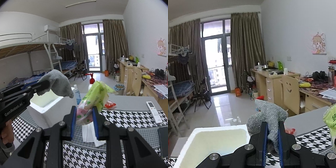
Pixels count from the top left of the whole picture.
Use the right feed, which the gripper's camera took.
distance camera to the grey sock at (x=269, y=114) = 0.12m
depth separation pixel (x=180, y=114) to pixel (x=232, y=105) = 0.93m
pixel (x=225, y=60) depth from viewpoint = 3.81m
